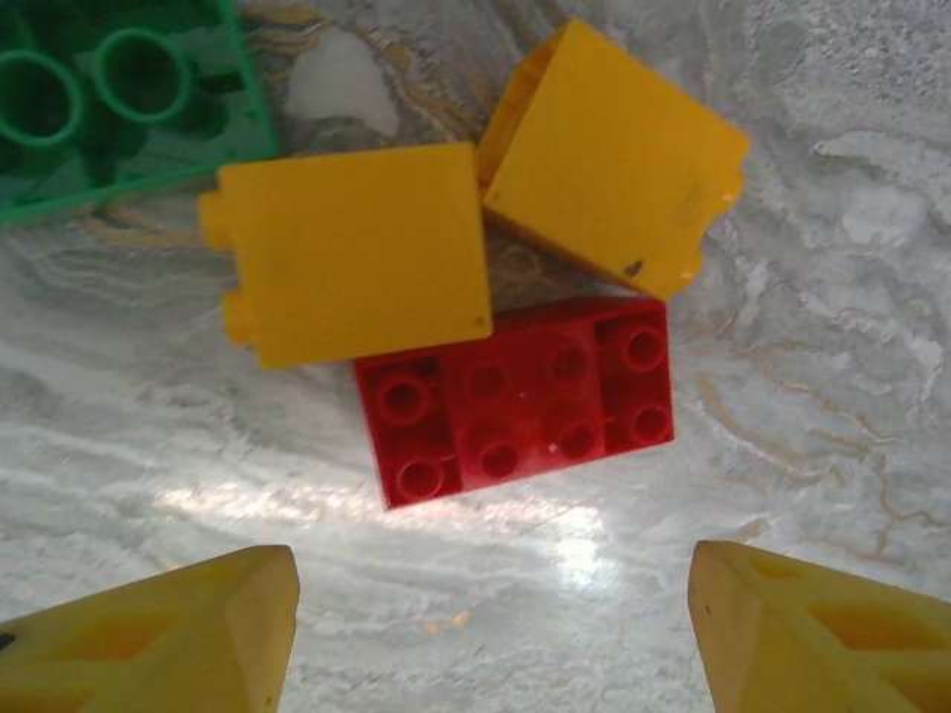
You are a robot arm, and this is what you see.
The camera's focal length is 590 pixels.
1. Trading the positions of the green lego near <130, 95> and the block near <605, 164>, which of them, the block near <605, 164> or the green lego near <130, 95>, moves to the left?
the block
2. If the gripper sweeps from the far left of the camera view to the far right, does it pass the green lego near <130, 95> before or after passing its current position?
before
3. If the wrist camera were aimed at the yellow brick near <358, 248>, which way should it pan to aim at the block near <605, 164>, left or right?
right
4. If the aim is to nudge the yellow brick near <358, 248> so it ends up nearer the red lego near <566, 386>, should the gripper contact the yellow brick near <358, 248> on its right or left side from the camera's perspective?
left
